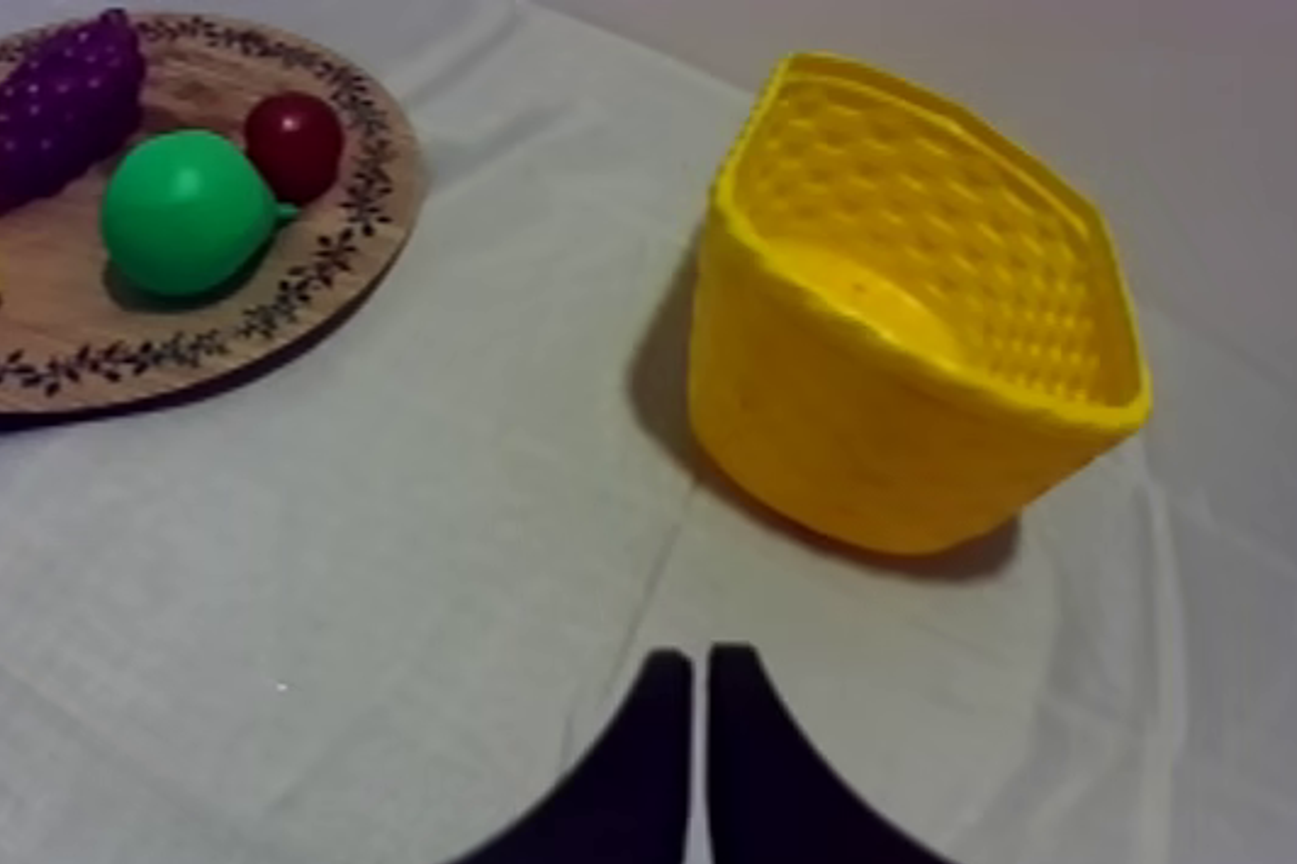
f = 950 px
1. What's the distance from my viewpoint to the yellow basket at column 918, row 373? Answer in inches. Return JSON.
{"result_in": 11.6}
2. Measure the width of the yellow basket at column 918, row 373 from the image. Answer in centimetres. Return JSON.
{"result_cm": 16.4}
